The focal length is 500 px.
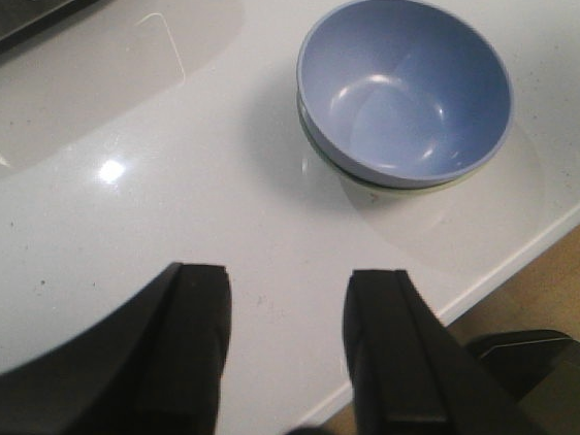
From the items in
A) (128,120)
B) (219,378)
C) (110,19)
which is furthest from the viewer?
(110,19)

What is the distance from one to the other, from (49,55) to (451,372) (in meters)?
0.426

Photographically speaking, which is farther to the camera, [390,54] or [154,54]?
[154,54]

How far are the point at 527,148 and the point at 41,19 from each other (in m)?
0.379

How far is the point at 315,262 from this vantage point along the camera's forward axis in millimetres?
347

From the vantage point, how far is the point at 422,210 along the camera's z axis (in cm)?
35.2

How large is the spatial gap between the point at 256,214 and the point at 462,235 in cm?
14.2

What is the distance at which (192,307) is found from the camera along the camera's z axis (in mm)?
100

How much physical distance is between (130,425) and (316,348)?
0.261 meters

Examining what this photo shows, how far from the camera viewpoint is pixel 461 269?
0.339m

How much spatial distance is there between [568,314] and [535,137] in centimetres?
89.0

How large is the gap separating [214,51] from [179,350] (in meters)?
0.354

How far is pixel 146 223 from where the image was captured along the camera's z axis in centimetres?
36.2

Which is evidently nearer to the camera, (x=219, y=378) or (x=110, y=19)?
(x=219, y=378)

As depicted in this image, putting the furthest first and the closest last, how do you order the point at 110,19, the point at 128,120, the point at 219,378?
1. the point at 110,19
2. the point at 128,120
3. the point at 219,378

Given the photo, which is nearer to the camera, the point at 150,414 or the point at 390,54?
the point at 150,414

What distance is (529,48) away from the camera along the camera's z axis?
0.385 m

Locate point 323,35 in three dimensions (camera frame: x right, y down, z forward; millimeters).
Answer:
(21, -116, 318)

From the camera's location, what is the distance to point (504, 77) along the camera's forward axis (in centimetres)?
31.1

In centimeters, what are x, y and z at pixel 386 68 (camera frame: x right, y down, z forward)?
(6.9, -10.7, 35.7)

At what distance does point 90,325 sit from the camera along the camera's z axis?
0.343 metres

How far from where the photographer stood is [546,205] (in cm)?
34.8

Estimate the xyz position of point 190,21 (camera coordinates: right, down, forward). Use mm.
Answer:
(-83, -163, 413)
